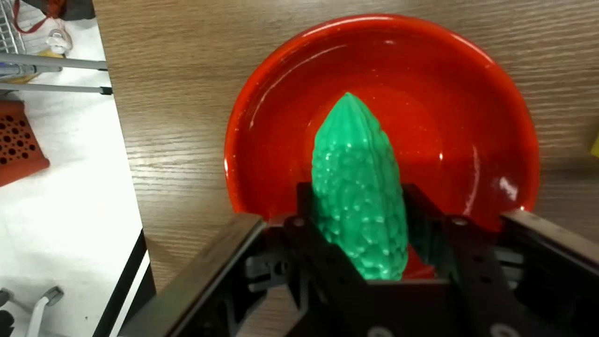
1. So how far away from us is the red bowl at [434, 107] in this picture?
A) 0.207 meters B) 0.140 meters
A)
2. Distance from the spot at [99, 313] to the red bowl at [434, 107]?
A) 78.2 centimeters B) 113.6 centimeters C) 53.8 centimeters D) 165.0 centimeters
D)
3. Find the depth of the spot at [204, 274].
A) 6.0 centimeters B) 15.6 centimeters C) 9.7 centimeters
C)
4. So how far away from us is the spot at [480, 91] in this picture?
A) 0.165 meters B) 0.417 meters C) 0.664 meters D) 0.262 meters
A)
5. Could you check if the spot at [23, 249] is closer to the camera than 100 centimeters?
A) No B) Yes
A)
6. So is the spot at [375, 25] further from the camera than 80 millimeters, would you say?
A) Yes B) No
A)
